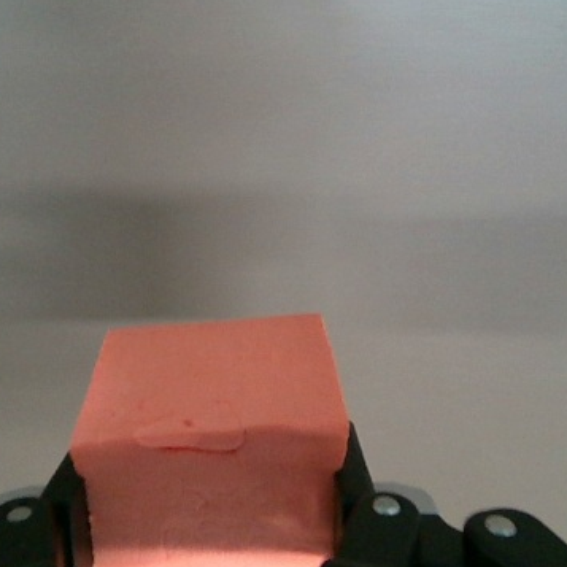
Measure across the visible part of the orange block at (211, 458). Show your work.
Physical size ~ 5.7 cm
Endpoints: (73, 458), (342, 458)
Size in the image = 342 - 73 = 269 px
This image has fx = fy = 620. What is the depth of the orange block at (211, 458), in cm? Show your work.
Depth = focal length * physical size / size in the image = 620 * 5.7 / 269 = 13.1 cm
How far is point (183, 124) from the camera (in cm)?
27.8
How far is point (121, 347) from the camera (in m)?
0.162
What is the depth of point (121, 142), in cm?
28.1
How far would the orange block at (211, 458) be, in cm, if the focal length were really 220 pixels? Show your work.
Depth = focal length * physical size / size in the image = 220 * 5.7 / 269 = 4.7 cm
